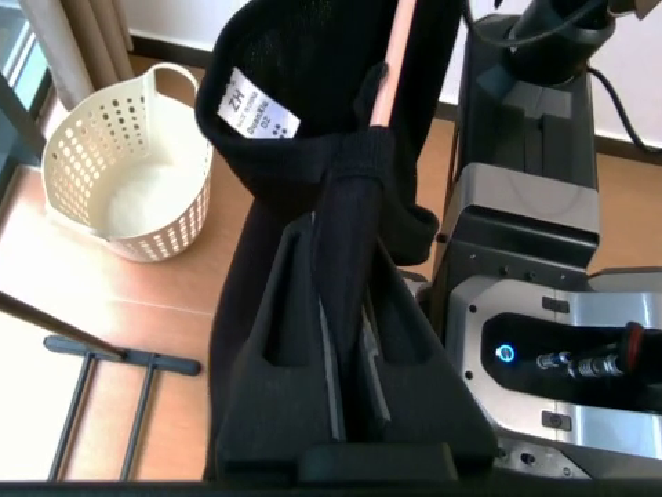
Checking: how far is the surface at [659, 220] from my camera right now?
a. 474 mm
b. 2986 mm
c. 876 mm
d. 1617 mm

d.

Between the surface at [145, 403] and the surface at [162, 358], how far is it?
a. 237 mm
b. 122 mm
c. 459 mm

b.

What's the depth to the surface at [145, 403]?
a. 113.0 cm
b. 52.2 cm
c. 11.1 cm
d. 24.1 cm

a.

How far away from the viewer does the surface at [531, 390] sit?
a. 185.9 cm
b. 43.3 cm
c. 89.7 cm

b.

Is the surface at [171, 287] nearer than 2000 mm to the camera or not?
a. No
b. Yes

b.

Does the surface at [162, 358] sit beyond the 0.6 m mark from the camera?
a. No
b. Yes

b.

